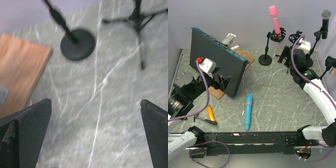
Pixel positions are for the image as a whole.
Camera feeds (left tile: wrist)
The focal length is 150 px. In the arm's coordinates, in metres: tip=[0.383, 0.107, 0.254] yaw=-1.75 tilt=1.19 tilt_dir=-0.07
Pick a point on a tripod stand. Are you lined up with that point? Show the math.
Tripod stand: at (139, 17)
Going straight down, the gripper lands at: (125, 120)
Gap right in the image ≈ 0.052 m
Gap up in the image ≈ 0.233 m
Image right, in the arm's axes = (cos(yaw), sin(yaw)) = (cos(-1.75), sin(-1.75)) = (-0.178, -0.984)
Image up, in the arm's axes = (-sin(yaw), cos(yaw)) = (0.984, -0.178)
Move = gap right * image right + gap up * image up = 0.052 * (-0.178, -0.984) + 0.233 * (0.984, -0.178) = (0.220, -0.093) m
Goal = tip + move = (0.383, 0.107) + (0.220, -0.093) = (0.603, 0.014) m
Distance to move = sqrt(0.220^2 + (-0.093)^2) = 0.239 m
Lined up (within 0.02 m)? 0.239 >= 0.02, so no
